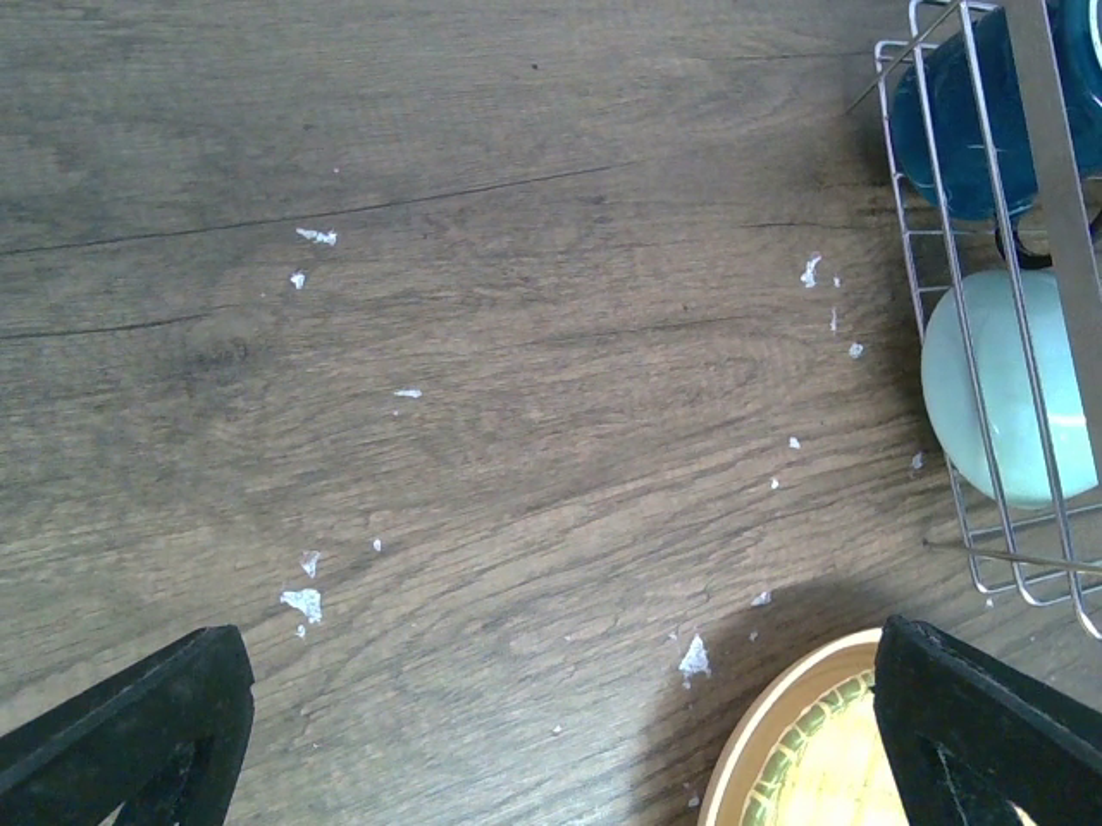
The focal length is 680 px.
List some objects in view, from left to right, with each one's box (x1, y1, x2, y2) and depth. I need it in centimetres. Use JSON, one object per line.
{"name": "round wooden bowl", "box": [697, 628, 907, 826], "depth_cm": 28.1}
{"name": "metal wire dish rack", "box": [866, 0, 1102, 640], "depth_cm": 36.9}
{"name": "dark blue mug", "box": [890, 0, 1102, 220], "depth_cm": 25.8}
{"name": "light blue bowl", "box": [921, 270, 1099, 508], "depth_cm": 30.7}

